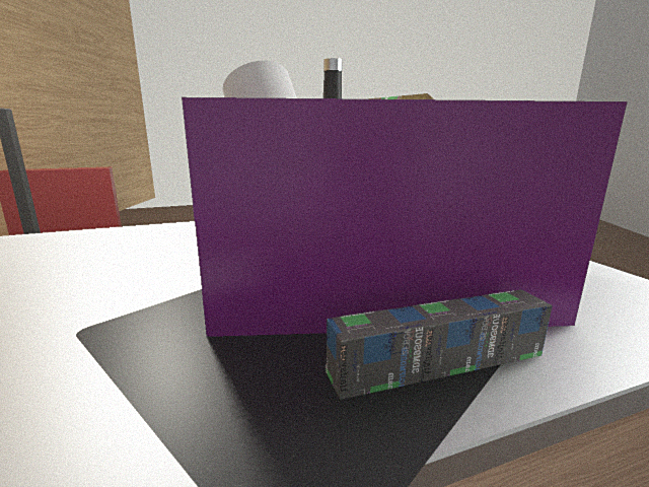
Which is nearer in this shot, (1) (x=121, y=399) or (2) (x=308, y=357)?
(1) (x=121, y=399)

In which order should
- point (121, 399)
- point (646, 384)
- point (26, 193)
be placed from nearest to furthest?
point (121, 399) → point (646, 384) → point (26, 193)

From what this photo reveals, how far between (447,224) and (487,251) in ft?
0.16

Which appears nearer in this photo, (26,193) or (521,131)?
(521,131)

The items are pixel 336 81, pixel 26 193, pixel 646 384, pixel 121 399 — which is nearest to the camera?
pixel 121 399

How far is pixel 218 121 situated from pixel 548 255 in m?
0.33

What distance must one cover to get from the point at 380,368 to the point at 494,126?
22.7 centimetres

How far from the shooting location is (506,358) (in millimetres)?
322

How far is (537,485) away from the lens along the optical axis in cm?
102.6

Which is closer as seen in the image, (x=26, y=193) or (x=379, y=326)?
(x=379, y=326)

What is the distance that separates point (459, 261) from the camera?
0.36 m

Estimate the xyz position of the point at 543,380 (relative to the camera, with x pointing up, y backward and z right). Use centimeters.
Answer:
(-11.3, -30.3, 17.9)

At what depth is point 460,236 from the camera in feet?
1.15

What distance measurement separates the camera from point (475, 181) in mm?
334

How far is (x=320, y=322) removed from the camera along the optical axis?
36.7 cm

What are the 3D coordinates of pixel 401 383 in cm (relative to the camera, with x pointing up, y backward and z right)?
(-11.1, -29.3, 6.1)

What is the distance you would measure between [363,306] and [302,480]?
0.17m

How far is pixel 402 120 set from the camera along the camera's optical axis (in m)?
0.31

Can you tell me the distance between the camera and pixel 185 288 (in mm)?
472

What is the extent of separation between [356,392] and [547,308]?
181 millimetres

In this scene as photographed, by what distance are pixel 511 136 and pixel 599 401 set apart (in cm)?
22.4

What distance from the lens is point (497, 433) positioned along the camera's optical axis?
0.25 metres

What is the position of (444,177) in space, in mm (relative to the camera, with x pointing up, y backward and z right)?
(60, -331, 108)
